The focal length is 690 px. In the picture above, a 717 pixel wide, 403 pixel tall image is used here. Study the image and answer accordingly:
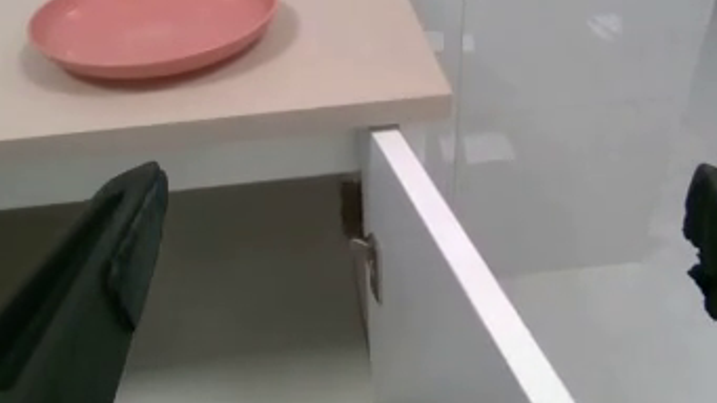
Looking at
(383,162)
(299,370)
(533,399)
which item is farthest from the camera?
(299,370)

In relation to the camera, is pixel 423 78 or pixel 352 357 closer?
pixel 423 78

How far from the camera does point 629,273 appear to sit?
49.72 inches

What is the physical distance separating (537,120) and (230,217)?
58.4 cm

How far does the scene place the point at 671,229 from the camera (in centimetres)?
134.2

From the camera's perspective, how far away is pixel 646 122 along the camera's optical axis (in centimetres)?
121.0

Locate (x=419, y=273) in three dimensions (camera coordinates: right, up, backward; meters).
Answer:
(0.034, -0.041, -0.387)

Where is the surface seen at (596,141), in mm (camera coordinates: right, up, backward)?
(426, 107, -1222)

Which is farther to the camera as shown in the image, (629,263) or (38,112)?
(629,263)

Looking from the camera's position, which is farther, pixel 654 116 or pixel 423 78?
pixel 654 116

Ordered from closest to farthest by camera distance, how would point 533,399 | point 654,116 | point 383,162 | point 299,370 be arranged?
point 533,399
point 383,162
point 299,370
point 654,116

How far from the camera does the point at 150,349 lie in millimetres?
726

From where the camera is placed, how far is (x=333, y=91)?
1.385 ft

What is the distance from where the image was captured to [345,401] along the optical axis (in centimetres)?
66.5

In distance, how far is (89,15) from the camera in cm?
51.5

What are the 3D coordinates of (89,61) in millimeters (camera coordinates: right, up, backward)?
(-180, 93, -463)

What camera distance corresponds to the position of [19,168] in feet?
1.347

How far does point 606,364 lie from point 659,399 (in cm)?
9.6

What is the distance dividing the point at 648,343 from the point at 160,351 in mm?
828

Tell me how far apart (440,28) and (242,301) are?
532 millimetres

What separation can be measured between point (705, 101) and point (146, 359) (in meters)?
1.496

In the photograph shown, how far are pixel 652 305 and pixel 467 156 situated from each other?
1.402ft

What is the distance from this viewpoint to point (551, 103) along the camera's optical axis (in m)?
1.160
